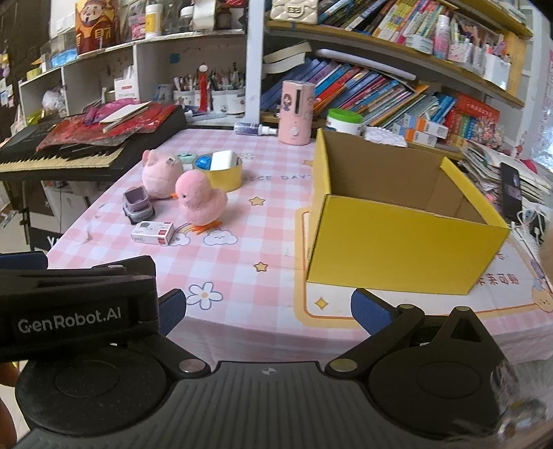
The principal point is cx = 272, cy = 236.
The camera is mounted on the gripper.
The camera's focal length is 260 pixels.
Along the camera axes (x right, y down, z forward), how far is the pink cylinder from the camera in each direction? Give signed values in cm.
(7.7, -32.5, 55.9)
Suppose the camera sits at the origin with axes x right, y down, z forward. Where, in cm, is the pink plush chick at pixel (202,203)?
(-8.2, -3.3, 32.2)
